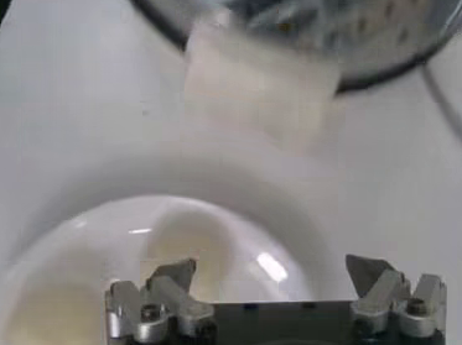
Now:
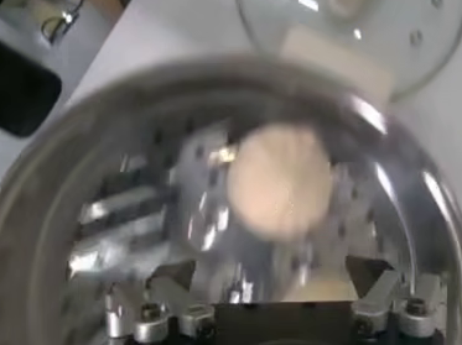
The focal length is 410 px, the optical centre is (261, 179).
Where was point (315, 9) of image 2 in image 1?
out of view
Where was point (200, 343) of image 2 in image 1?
on the gripper
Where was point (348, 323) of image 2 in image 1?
on the gripper
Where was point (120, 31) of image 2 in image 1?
out of view
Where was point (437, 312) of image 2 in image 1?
on the gripper
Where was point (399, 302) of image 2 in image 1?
on the gripper
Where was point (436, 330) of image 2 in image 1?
on the gripper
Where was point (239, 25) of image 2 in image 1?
out of view
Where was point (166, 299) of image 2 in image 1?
on the gripper
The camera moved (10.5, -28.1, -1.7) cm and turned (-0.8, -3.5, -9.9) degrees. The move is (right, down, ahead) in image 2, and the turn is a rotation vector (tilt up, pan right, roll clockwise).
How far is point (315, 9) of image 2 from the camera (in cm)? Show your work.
Match in image 1: out of view, so can't triangulate
Depth by eye ≈ 47.8 cm
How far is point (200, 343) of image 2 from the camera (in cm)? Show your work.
Match in image 1: it moves with the camera, so can't triangulate
Depth by eye ≈ 14.6 cm
